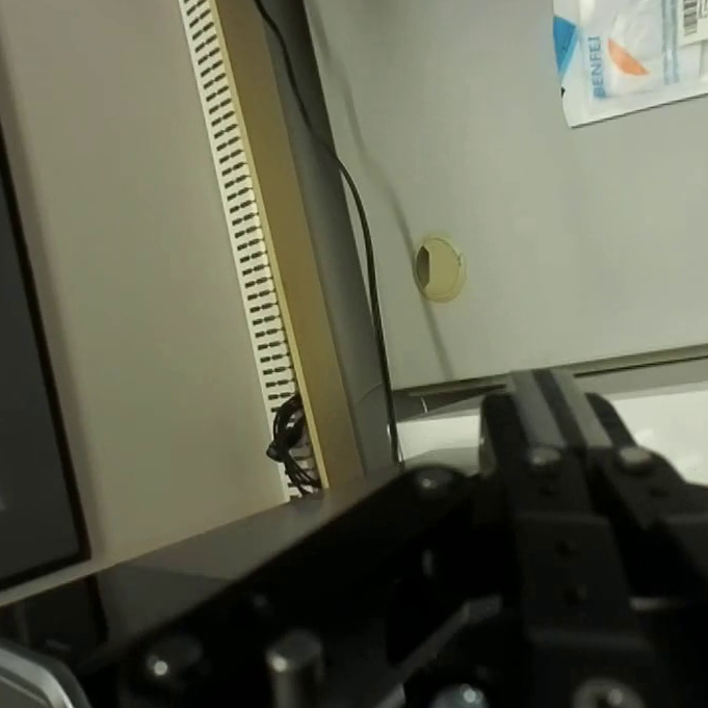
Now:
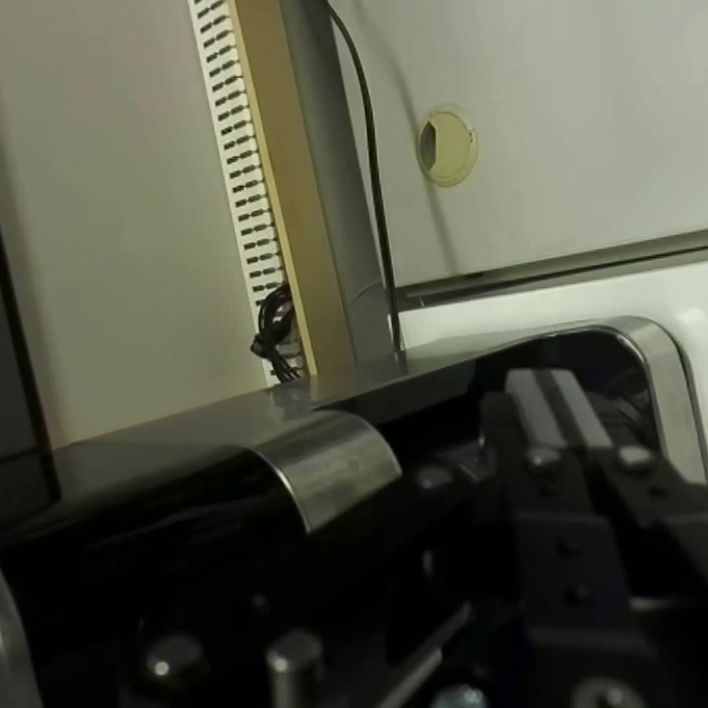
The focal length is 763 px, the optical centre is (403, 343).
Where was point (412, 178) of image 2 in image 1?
[409, 295]
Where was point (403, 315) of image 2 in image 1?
[401, 426]
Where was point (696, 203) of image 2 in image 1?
[655, 326]
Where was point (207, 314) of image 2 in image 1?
[228, 423]
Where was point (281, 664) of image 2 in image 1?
on the gripper
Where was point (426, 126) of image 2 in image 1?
[421, 250]
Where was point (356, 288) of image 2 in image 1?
[360, 389]
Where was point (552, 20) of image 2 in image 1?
[527, 164]
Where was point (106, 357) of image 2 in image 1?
[139, 466]
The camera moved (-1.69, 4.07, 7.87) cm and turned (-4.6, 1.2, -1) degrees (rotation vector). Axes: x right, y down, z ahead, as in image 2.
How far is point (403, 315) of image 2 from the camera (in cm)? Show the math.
Same point in image 1: (401, 426)
Lens distortion: small
Without the rotation = (401, 426) rotated by (4.6, -1.2, 1) degrees = (384, 364)
Parallax in y = 364 − 315 = 49 px
Pixels from centre = 364 − 343 = 21 px
Depth = (focal length × move down − pixels from centre × move ahead) / parallax = (763 × 4.07 − 21 × 7.87) / 49 = (3105.41 − 165.27) / 49 = 2940.14 / 49 = 60.0 cm
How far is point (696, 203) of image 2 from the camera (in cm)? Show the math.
Same point in image 1: (655, 326)
Lens distortion: small
Without the rotation = (655, 326) rotated by (4.6, -1.2, 1) degrees = (639, 269)
Parallax in y = 269 − 203 = 66 px
Pixels from centre = 269 − 343 = -74 px
Depth = (focal length × move down − pixels from centre × move ahead) / parallax = (763 × 4.07 − (-74) × 7.87) / 66 = (3105.41 − (-582.38)) / 66 = 3687.79 / 66 = 55.9 cm
